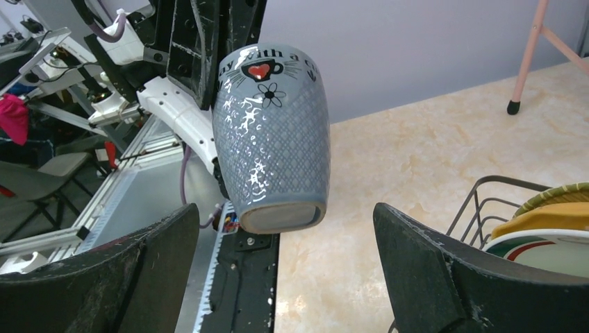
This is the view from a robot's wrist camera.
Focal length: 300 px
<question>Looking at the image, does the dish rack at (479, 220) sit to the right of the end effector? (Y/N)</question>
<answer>Y.</answer>
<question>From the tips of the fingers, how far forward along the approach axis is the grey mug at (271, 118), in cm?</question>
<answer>2.7 cm.</answer>
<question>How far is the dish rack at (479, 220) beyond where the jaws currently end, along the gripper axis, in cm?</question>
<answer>14.9 cm.</answer>
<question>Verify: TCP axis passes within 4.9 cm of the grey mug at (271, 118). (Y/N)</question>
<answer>Y.</answer>
